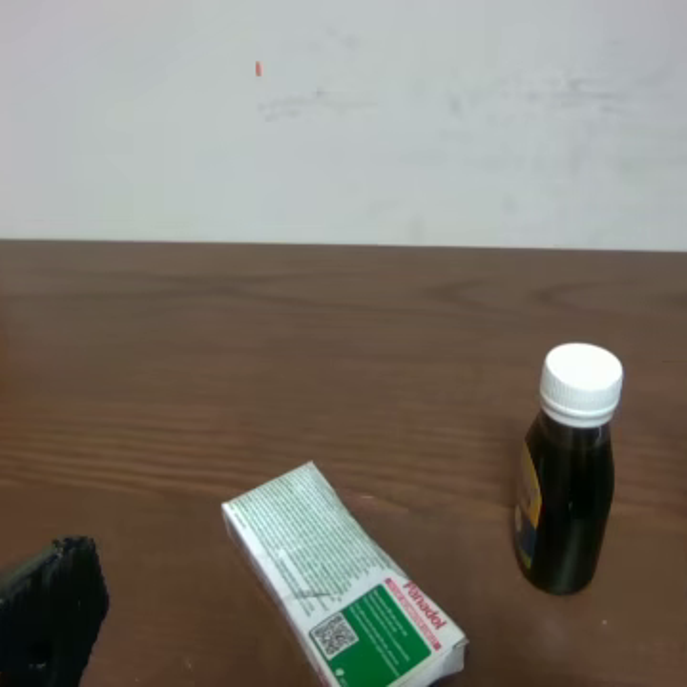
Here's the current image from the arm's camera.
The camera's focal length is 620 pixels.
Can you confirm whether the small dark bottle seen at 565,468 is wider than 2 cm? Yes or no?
Yes.
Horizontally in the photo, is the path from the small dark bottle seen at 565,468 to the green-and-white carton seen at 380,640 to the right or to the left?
left
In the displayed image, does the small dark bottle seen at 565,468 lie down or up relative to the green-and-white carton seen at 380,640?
up
